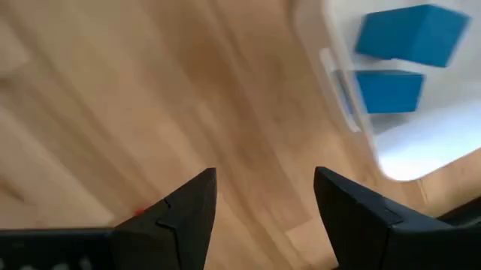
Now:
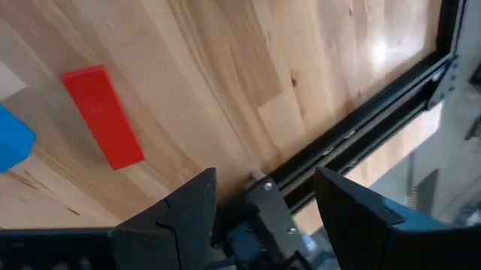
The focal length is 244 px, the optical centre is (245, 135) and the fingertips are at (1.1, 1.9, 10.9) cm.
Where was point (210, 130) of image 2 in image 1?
[240, 247]
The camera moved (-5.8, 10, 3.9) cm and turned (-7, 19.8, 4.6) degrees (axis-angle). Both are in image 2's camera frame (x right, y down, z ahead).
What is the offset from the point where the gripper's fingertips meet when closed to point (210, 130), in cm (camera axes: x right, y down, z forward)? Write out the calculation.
Match in image 1: (240, 247)
Lens distortion: small
With the camera's turn undone = (240, 247) rotated by (7, -19.8, -4.6) degrees = (162, 222)
Shift in y = 222 - 130 = 92 px
Pixels from centre = 222 - 135 = 87 px
Depth = (focal length * move down - pixels from centre * move ahead) / shift = (244 * 10 - 87 * 3.9) / 92 = (2440 - 339.3) / 92 = 2100.7 / 92 = 22.8 cm
Right of the camera = (x - centre x) * depth / focal length = (210 - 245) * 22.8 / 244 = -3.3 cm
Down from the camera = (y - centre y) * depth / focal length = (130 - 135) * 22.8 / 244 = -0.5 cm
Offset = (right, down, depth) - fingertips = (-3.3, -0.5, 22.8) - (1.1, 1.9, 10.9) = (-4.4, -2.4, 11.9) cm
Between the fingers? no
